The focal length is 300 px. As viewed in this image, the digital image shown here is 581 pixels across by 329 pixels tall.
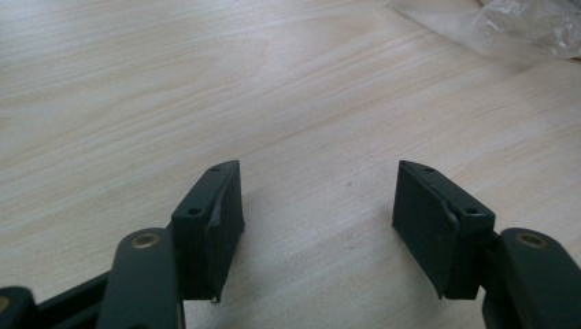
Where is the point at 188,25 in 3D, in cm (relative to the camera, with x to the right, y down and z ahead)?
(-5.9, -8.1, 17.2)

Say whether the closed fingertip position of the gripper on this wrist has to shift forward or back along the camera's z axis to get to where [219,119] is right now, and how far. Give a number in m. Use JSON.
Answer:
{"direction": "forward", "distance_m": 0.023}

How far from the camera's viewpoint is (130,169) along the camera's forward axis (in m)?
0.123

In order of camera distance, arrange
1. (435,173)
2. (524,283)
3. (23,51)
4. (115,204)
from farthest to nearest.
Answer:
(23,51) → (115,204) → (435,173) → (524,283)

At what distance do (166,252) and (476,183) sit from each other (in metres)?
0.118

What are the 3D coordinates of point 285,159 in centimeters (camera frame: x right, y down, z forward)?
(-0.2, -0.2, 12.6)

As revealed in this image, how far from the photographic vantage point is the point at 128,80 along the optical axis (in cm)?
14.9

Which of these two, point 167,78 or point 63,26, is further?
point 63,26

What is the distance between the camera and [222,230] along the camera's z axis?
0.077 m

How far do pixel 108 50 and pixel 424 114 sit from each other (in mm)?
168

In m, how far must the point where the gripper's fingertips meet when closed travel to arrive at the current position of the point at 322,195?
0.007

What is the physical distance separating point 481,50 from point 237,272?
0.168m

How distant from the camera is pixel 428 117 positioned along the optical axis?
13.9 centimetres

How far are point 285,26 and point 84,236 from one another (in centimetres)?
14.4

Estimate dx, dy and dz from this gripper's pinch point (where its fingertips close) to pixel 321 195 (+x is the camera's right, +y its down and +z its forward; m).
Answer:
(0.002, 0.005, 0.004)

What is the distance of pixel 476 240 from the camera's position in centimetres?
6.5

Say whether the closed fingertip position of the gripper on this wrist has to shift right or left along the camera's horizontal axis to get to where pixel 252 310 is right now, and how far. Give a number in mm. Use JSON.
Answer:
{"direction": "left", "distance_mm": 22}

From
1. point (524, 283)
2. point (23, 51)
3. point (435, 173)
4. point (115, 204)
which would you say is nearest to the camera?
point (524, 283)

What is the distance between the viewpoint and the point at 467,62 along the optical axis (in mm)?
159

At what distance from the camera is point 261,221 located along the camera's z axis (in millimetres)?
112

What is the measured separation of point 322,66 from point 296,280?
10.7 cm

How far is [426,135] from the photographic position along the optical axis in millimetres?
133

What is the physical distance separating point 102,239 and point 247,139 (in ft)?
0.220

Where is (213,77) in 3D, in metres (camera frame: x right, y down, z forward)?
(-0.039, -0.044, 0.150)

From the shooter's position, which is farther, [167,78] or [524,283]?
[167,78]

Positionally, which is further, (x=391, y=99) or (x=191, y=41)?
(x=191, y=41)

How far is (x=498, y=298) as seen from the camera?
6.1 cm
